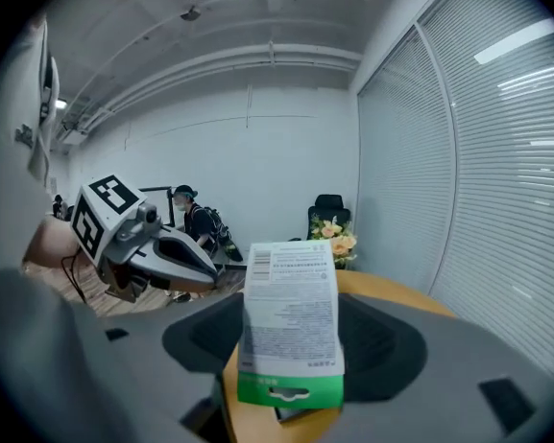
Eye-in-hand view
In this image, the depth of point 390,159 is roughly 37.5in.
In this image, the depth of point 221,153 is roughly 71.6in.
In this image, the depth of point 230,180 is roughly 74.2in.
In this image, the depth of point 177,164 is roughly 73.4in.
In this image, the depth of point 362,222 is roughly 57.4in.
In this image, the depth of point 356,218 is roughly 63.0in.
